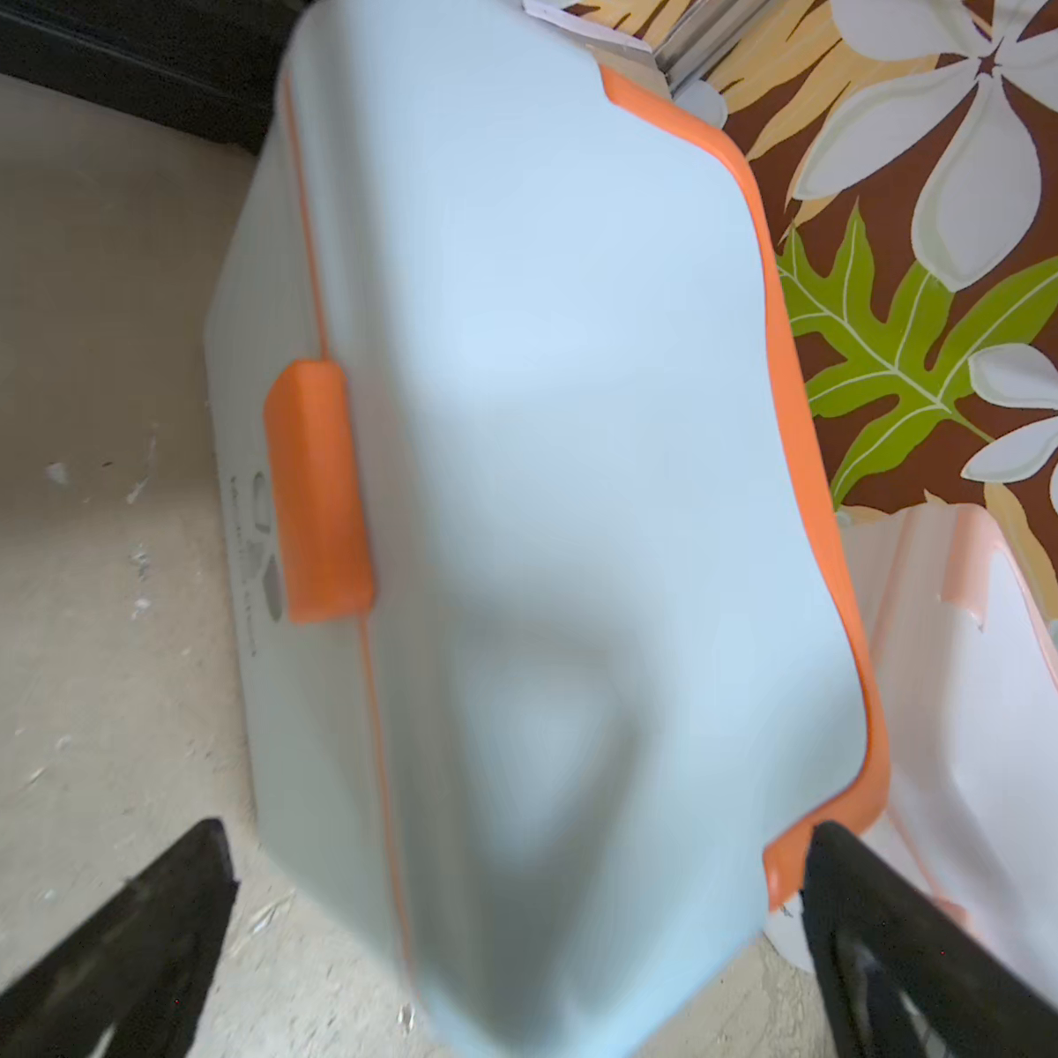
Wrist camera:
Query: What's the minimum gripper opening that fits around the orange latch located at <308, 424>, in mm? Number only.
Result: 16
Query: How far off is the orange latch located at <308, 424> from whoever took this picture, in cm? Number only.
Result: 10.9
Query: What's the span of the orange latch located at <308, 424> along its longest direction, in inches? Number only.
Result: 1.8
